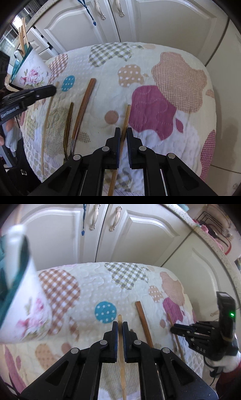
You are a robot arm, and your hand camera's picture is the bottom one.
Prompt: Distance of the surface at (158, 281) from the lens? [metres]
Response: 0.255

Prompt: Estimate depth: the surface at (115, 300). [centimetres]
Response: 18.5

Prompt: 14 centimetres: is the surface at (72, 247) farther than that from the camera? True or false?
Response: True.

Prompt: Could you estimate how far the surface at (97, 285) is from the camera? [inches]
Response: 7.3

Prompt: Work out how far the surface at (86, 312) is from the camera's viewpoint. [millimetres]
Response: 158

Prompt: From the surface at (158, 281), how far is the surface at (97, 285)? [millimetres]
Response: 180

